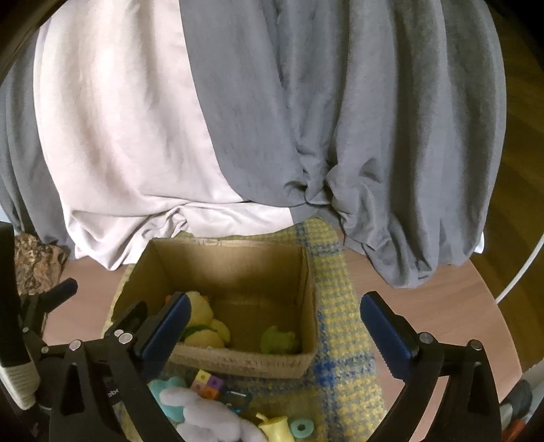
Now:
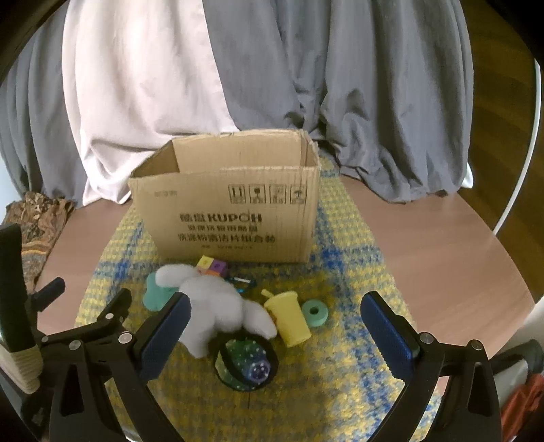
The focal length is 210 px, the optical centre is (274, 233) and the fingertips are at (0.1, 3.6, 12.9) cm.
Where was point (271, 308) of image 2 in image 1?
[264, 430]
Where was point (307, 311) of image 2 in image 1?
[295, 428]
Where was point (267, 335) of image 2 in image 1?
out of view
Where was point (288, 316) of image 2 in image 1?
[278, 436]
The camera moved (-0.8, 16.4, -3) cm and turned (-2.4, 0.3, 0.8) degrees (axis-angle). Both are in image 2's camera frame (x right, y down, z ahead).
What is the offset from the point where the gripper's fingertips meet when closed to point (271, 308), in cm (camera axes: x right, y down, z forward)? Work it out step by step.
Match in image 1: (264, 430)
Lens distortion: too large to triangulate
Depth ~ 22.0 cm
Right of the camera ~ -0.3 cm
Down from the camera ~ 8.2 cm
Offset = (right, down, depth) - fingertips = (-0.3, 8.2, 22.0) - (0.1, 3.6, 12.9) = (-0.4, 4.6, 9.1) cm
If I closed now, would that point be between the fingertips? no
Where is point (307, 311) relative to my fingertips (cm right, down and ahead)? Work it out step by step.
Match in image 1: (295, 428)
Lens distortion: too large to triangulate
Depth ~ 23.3 cm
Right of the camera ~ 4.0 cm
Down from the camera ~ 9.2 cm
Offset = (right, down, depth) - fingertips = (4.0, 9.2, 23.3) - (0.1, 3.6, 12.9) = (3.9, 5.6, 10.4) cm
If I closed now, would that point be between the fingertips? no
